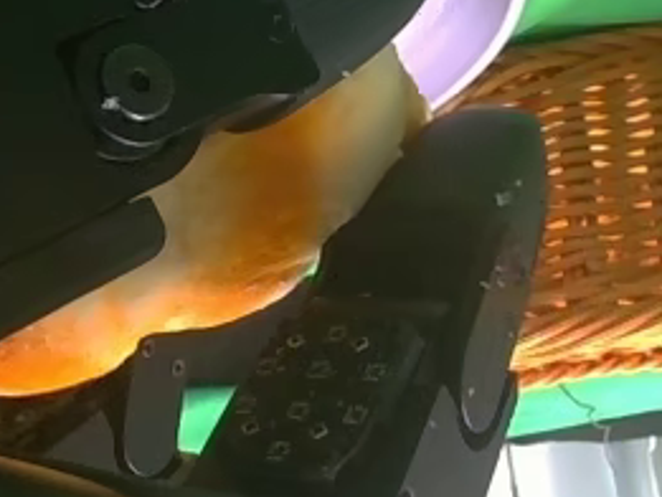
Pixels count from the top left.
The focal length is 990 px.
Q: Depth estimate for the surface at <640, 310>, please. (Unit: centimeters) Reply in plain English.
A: The camera is separated from the surface at <640, 310> by 22.2 cm.
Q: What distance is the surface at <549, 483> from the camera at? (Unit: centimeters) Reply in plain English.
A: The range from the camera to the surface at <549, 483> is 180.7 cm.
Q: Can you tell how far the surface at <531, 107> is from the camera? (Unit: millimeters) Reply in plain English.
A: The distance between the lens and the surface at <531, 107> is 262 mm.
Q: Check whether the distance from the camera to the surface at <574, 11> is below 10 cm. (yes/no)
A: No.
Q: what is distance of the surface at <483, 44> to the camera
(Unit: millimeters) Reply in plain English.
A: The distance between the lens and the surface at <483, 44> is 203 mm.
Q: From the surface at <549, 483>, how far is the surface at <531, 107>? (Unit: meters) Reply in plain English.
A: Taking depth into account, the surface at <549, 483> and the surface at <531, 107> are 1.653 m apart.
